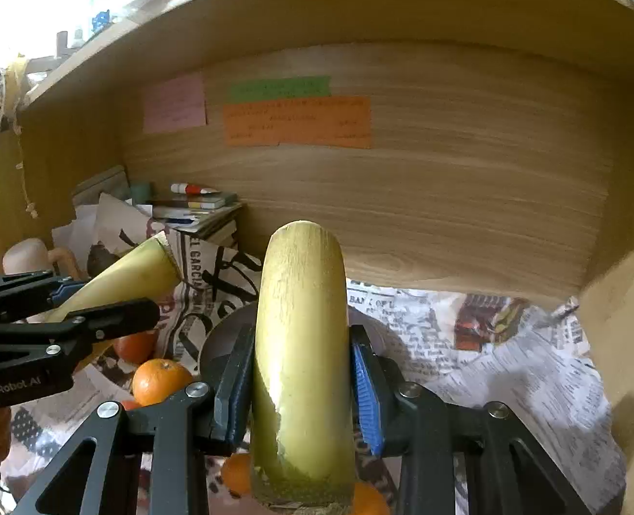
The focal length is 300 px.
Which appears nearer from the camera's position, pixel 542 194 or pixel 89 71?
pixel 89 71

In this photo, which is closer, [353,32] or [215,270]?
[353,32]

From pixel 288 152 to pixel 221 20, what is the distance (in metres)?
0.211

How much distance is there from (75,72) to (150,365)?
0.948 feet

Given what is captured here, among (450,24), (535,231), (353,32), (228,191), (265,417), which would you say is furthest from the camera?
(228,191)

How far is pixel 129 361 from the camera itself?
0.277 metres

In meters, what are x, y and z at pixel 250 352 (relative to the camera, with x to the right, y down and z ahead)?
(-0.022, 0.032, 0.095)

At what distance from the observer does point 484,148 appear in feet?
0.898

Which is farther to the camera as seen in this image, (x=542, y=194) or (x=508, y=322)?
(x=508, y=322)

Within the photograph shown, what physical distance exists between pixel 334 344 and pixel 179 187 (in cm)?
42.0

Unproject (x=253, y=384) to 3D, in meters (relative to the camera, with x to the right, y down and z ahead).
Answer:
(-0.020, 0.041, 0.088)

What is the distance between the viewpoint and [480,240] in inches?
12.71

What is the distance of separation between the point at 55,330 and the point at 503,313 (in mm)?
442

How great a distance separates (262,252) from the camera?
44.9cm

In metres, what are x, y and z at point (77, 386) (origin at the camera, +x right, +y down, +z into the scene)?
(-0.263, 0.143, 0.229)

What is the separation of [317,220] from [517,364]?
1.040 ft

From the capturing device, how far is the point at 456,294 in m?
0.360

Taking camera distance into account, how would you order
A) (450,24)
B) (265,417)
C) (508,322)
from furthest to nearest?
(508,322)
(450,24)
(265,417)

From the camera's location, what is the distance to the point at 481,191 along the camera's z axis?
29.7cm

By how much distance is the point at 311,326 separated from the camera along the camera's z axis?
0.095 metres

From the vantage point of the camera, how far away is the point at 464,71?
24.1 centimetres

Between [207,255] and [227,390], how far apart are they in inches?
11.80

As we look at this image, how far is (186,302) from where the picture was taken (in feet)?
1.232
